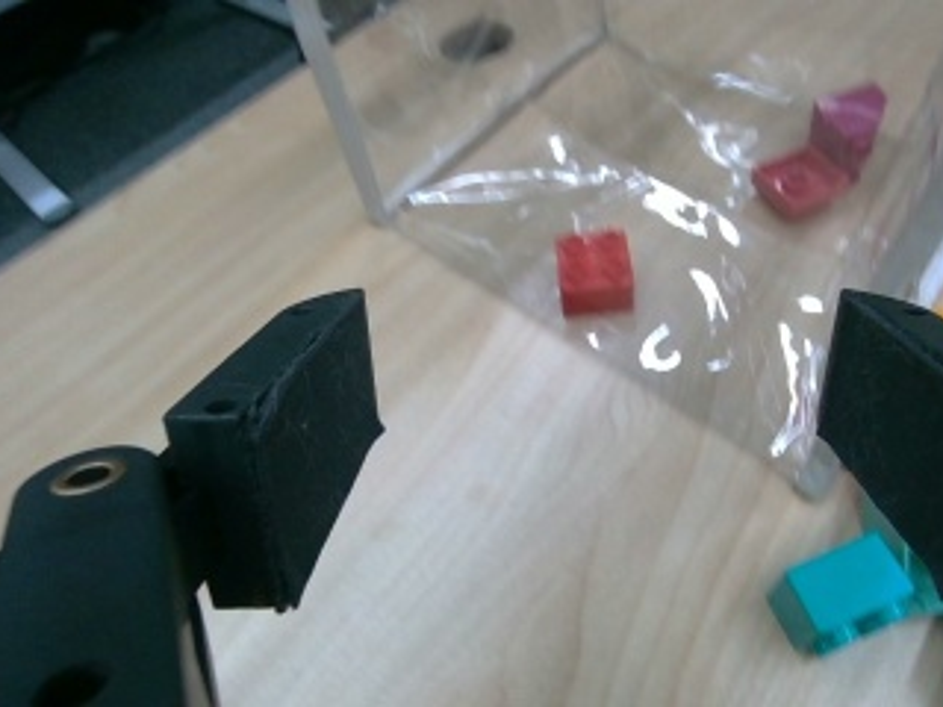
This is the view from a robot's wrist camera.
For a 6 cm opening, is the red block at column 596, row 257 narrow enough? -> yes
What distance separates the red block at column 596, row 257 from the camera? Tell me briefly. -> In camera coordinates, the red block at column 596, row 257 has a depth of 11.0 in.
